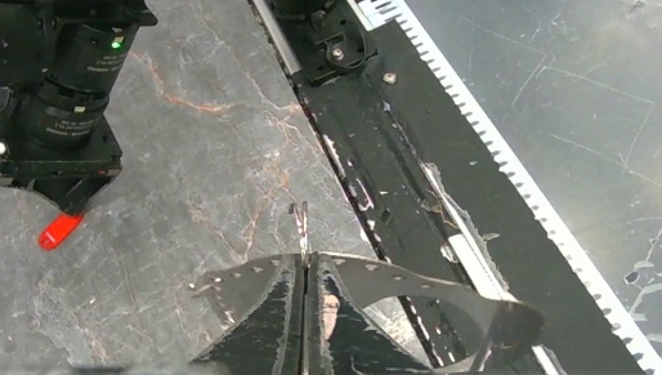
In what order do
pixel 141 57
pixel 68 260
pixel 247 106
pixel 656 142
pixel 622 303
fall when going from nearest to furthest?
pixel 622 303, pixel 656 142, pixel 68 260, pixel 247 106, pixel 141 57

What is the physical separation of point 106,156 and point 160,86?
158 mm

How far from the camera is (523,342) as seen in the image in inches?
14.69

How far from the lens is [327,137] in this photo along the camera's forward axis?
481 mm

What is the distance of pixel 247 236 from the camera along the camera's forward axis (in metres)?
0.45

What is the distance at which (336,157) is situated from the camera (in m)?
0.47

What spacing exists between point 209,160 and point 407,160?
0.569 feet

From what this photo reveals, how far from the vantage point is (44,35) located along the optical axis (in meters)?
0.31

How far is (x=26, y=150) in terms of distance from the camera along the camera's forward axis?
36.5 cm

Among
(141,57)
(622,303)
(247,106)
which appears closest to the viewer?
(622,303)

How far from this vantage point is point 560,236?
1.327ft

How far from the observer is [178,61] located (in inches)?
21.83

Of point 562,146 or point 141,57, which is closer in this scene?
point 562,146

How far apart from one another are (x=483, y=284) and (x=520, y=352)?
5.2 cm

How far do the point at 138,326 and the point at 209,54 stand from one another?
0.27 meters

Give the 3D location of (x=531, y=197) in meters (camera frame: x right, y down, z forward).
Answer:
(0.150, 0.008, 0.422)

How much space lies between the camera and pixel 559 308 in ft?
1.25

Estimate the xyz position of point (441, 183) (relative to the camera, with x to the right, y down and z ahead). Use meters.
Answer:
(0.085, -0.003, 0.438)

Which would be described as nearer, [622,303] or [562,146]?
[622,303]

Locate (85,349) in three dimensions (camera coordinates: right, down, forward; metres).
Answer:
(-0.192, 0.127, 0.426)

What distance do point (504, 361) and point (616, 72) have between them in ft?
0.84

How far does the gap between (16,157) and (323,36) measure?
279mm

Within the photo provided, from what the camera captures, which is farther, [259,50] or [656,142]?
[259,50]
